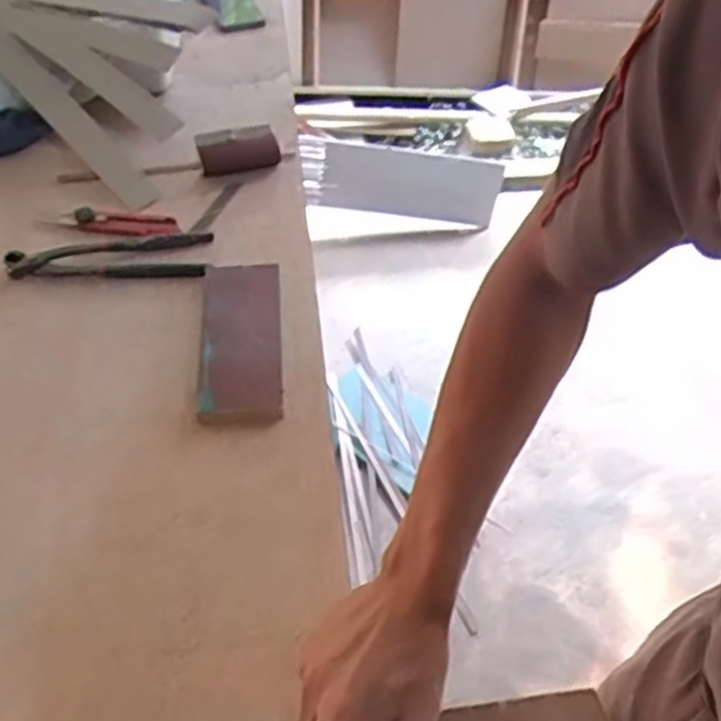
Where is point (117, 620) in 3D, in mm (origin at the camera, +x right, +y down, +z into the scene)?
(-183, 195, 564)

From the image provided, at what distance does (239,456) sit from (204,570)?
116mm

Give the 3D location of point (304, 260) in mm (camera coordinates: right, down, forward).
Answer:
(-63, -112, 840)

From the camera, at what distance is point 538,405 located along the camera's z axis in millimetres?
488

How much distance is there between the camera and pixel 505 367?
475mm

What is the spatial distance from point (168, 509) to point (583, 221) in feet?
1.408

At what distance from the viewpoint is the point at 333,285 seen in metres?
2.175

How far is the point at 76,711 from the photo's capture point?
0.522m

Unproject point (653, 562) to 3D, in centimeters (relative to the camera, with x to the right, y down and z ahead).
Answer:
(62.8, 43.2, 160.4)

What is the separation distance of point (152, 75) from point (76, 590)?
0.789 m

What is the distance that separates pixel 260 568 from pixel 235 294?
0.301 meters

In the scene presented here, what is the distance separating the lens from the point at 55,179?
0.969 meters

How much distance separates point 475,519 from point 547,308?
0.139m

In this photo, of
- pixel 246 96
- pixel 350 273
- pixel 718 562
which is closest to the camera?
pixel 246 96

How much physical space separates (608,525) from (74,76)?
1.369m

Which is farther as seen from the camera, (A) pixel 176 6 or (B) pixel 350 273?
(B) pixel 350 273

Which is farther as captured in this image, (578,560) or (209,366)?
(578,560)

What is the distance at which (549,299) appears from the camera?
18.29 inches

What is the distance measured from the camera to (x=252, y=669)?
54.2 cm

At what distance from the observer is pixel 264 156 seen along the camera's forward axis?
990mm

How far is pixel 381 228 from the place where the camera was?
239.1 cm

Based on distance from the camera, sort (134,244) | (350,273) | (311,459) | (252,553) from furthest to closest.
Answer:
(350,273)
(134,244)
(311,459)
(252,553)

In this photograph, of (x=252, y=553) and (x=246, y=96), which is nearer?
(x=252, y=553)
